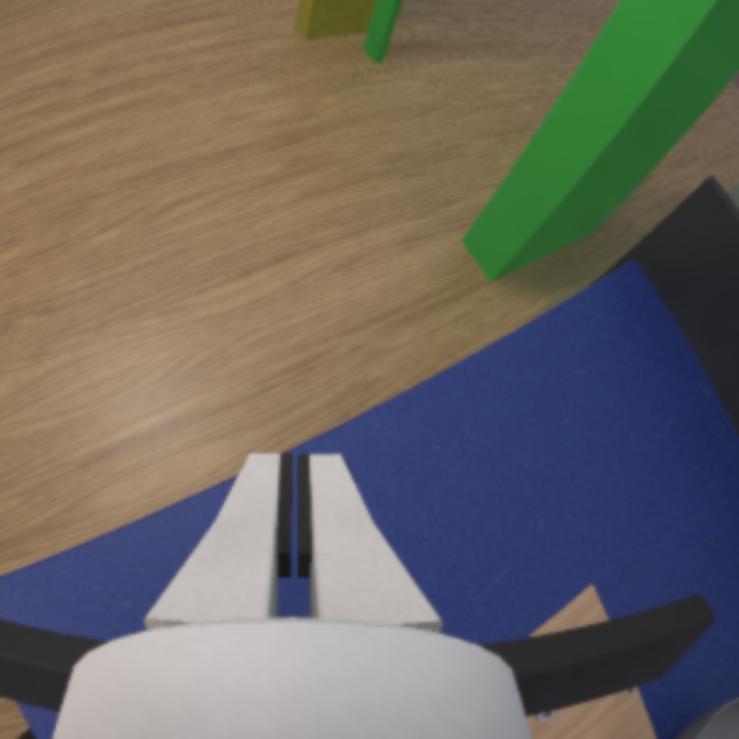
### What about pixel <196, 513>, within 9.9 cm of the jaw tips?
No.

### Looking through the gripper camera, what's the vertical distance between the gripper's aim line and pixel <91, 547>? Give it in cm.
18.5 down

### Would a 37 cm advance of the TCP along its approach vector fall short of pixel <571, 469>?
No.

### Teleop question: on the wrist feed, do I drive up or down to aim at pixel <571, 469>?
down

